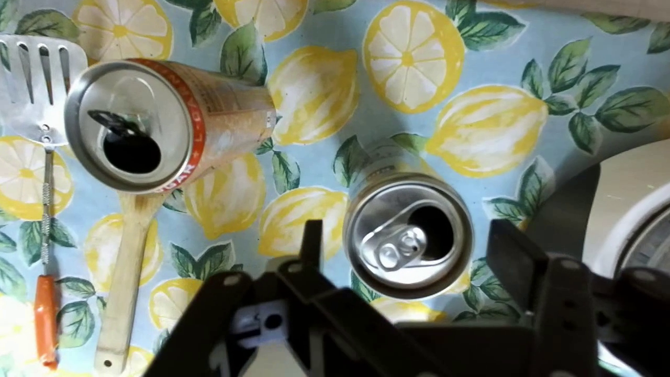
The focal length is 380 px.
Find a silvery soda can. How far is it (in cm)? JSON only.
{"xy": [408, 225], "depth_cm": 16.0}
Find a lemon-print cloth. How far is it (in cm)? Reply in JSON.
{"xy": [515, 90], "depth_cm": 29.1}
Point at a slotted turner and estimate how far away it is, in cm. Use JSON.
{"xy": [43, 61], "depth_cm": 28.2}
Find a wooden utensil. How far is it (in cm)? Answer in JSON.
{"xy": [140, 206], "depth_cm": 32.1}
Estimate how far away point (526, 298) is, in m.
0.132
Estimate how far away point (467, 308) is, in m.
0.336
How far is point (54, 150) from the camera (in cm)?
32.4
